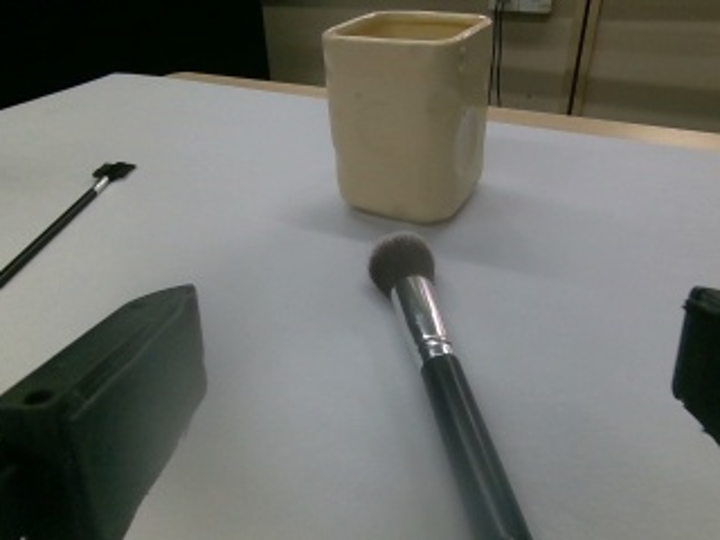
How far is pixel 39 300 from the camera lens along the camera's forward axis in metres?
0.28

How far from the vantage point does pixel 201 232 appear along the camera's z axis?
1.051ft

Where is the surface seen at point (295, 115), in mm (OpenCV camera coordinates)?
(-62, -153, 488)

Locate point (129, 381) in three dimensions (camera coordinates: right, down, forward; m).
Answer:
(-0.031, 0.015, 0.067)

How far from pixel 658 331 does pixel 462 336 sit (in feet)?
0.30

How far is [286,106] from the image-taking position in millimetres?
511

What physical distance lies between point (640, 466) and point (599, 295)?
0.313 feet

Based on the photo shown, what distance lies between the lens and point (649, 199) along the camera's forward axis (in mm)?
309

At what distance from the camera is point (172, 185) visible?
1.243 ft

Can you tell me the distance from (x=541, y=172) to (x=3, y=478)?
35.7 cm

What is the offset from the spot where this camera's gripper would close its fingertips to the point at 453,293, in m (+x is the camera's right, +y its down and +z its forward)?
(0.032, 0.004, 0.139)

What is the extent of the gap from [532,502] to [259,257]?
195 millimetres

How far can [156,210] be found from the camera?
35.0cm

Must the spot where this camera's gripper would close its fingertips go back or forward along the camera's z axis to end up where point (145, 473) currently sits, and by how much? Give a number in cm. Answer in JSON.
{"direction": "back", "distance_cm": 4.0}

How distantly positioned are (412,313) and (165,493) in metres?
0.12

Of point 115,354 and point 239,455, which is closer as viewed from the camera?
point 115,354

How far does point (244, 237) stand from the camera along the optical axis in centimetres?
31.1

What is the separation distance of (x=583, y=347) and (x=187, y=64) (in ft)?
4.33

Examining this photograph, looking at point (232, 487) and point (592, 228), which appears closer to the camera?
point (232, 487)

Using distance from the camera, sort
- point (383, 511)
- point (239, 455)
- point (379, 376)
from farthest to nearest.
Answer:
point (379, 376)
point (239, 455)
point (383, 511)

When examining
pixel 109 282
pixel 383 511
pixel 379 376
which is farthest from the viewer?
pixel 109 282

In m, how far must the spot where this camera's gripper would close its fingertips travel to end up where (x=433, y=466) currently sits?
0.09

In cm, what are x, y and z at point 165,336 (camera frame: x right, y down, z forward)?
(-2.9, 1.0, 7.5)

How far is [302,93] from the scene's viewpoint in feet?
2.02

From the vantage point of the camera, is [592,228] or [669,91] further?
[669,91]

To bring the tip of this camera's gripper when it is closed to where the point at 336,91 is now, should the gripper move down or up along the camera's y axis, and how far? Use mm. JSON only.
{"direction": "up", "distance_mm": 109}

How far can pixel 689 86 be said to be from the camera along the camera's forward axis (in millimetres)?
1226
